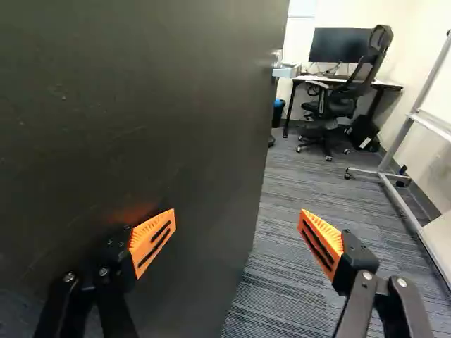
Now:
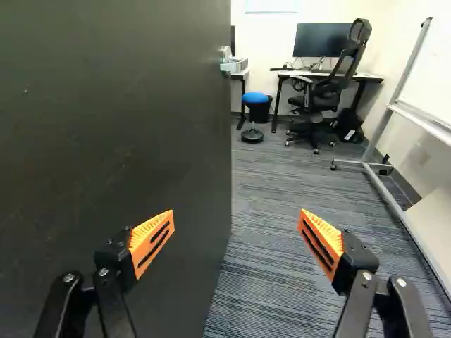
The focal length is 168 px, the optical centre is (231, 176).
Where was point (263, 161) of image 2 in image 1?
[273, 166]
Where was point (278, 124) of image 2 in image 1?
[290, 129]
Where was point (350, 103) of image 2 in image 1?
[366, 110]
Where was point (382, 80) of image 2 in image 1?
[401, 88]
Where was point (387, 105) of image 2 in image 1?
[408, 115]
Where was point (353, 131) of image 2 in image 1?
[369, 139]
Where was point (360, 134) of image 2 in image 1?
[376, 142]
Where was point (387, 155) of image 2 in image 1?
[404, 166]
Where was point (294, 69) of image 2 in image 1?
[309, 74]
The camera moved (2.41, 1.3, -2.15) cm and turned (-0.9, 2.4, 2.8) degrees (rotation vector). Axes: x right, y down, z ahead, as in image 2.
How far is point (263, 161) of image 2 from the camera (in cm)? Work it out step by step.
Match in image 1: (273, 166)
Lens distortion: small
With the camera's turn undone = (273, 166) rotated by (0.9, -2.4, -2.8) degrees = (265, 162)
Parallax in x = 265 - 263 = 2 px, too small to triangulate
Depth ≈ 196.2 cm
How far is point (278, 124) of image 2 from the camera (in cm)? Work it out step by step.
Match in image 1: (290, 129)
Lens distortion: small
With the camera's turn undone = (290, 129) rotated by (0.9, -2.4, -2.8) degrees = (280, 124)
Parallax in x = 280 - 278 = 2 px, too small to triangulate
Depth ≈ 290.0 cm
